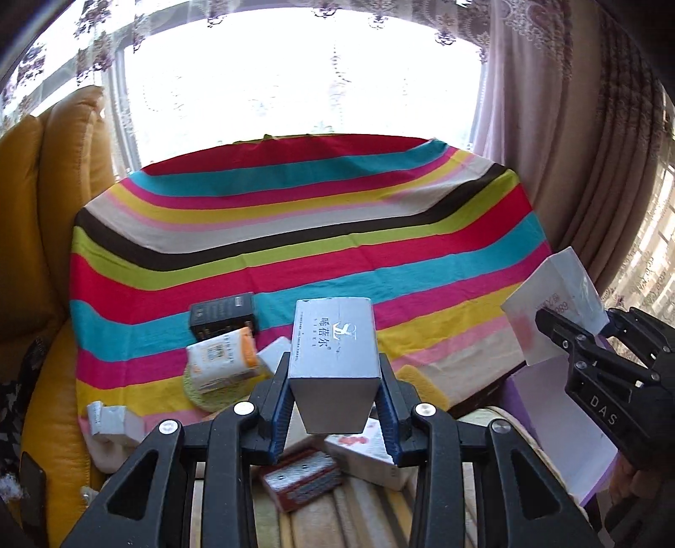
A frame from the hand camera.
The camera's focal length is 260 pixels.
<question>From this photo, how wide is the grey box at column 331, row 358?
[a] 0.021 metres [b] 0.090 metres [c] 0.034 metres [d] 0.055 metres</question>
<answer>[c]</answer>
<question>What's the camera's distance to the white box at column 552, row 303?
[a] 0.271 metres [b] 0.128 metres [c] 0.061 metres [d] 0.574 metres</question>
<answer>[b]</answer>
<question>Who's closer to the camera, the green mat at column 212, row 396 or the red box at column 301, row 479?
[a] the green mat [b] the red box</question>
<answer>[b]</answer>
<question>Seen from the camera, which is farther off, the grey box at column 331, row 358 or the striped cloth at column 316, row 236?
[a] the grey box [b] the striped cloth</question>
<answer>[b]</answer>
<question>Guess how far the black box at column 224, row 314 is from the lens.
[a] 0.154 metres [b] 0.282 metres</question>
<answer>[b]</answer>
